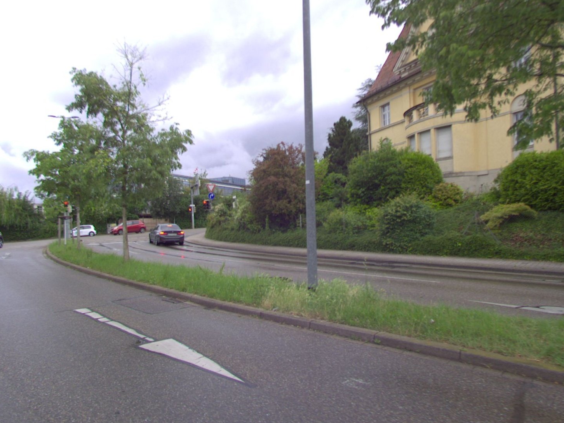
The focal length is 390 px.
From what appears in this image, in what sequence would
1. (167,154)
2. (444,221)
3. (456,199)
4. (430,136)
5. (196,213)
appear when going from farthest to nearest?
(196,213)
(430,136)
(456,199)
(444,221)
(167,154)

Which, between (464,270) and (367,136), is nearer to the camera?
(464,270)

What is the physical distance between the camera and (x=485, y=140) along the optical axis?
21.6 m

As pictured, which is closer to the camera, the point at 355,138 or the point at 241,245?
the point at 241,245

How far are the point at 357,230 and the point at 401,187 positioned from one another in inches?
121

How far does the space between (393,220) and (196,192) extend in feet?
136

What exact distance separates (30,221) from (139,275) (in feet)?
165

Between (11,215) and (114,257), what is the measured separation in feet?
154

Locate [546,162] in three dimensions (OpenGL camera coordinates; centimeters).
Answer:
(990, 180, -1488)

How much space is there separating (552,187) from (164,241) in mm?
20745

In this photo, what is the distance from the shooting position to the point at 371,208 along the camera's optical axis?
68.9ft

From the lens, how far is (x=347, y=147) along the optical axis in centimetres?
2806

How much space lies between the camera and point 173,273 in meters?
9.30

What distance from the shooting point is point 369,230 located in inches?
749

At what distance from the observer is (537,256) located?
13117mm

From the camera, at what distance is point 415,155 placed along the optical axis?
19.7 meters

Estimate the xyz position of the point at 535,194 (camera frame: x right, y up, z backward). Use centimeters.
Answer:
(972, 64, -1521)

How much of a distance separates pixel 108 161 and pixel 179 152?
8.75ft

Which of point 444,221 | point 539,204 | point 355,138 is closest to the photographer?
point 539,204

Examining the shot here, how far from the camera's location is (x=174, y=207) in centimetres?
5664

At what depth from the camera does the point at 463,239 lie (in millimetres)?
14644

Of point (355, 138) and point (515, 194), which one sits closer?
point (515, 194)

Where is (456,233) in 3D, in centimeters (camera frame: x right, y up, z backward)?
(697, -86, -1569)
